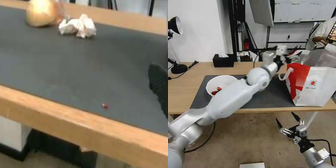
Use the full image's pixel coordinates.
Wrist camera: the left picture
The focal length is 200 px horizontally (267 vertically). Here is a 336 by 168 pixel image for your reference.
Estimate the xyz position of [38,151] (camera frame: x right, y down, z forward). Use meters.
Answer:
(-0.300, 0.330, 1.304)

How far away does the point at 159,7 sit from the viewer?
9.515 ft

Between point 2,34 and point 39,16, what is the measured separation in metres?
0.100

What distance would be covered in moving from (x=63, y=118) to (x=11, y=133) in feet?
3.422

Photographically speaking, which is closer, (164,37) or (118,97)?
(118,97)

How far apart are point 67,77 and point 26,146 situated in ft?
3.413

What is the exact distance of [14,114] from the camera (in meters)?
0.267

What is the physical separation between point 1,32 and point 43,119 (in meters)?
0.268

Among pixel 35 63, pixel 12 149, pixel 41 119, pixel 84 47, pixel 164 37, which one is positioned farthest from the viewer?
pixel 12 149

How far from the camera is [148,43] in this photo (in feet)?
1.722

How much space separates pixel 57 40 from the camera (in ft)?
1.471

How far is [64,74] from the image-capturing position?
33.4cm

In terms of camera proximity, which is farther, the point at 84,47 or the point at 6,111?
the point at 84,47

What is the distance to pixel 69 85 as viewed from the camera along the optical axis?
30.8 centimetres

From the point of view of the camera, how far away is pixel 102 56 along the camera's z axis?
0.412 m

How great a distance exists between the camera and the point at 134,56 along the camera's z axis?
0.441 m

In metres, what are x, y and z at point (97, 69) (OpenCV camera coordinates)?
(0.022, -0.019, 0.365)
